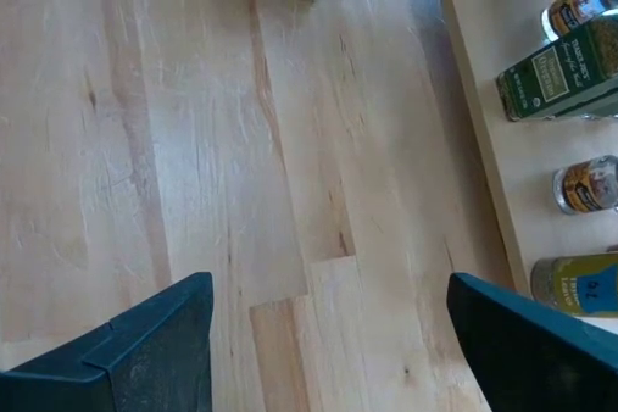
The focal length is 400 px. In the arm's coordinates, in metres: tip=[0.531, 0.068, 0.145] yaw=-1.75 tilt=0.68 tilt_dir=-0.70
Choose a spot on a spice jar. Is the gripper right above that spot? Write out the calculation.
Spice jar: at (608, 182)
Going straight down, the gripper lands at: (222, 297)
Error right in the picture: about 0.268 m
Error up in the picture: about 0.085 m
Picture right, in the arm's axes = (cos(yaw), sin(yaw)) = (cos(-1.75), sin(-1.75)) = (-0.178, -0.984)
Picture up, in the arm's axes = (-sin(yaw), cos(yaw)) = (0.984, -0.178)
Move = error right * picture right + error up * picture up = 0.268 * (-0.178, -0.984) + 0.085 * (0.984, -0.178) = (0.036, -0.279) m
New position = tip + move = (0.531, 0.068) + (0.036, -0.279) = (0.567, -0.211) m
Distance to move = sqrt(0.036^2 + (-0.279)^2) = 0.281 m
Lined up (within 0.02 m)? 0.281 >= 0.02, so no
